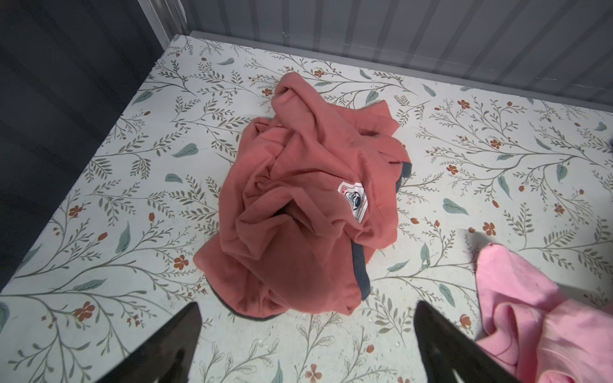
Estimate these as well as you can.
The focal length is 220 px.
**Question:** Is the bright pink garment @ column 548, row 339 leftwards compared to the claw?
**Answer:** No

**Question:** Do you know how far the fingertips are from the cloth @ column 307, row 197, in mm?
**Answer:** The cloth @ column 307, row 197 is located 90 mm from the end effector's fingertips.

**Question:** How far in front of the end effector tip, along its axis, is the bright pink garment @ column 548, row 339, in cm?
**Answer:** Only counting the approach direction, the bright pink garment @ column 548, row 339 is forward of the fingertip plane by 5.1 cm.

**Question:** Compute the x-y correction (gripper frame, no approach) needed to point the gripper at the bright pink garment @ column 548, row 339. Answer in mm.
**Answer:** The sideways and vertical offset from the gripper's axis to the bright pink garment @ column 548, row 339 is 216 mm right and 108 mm down.

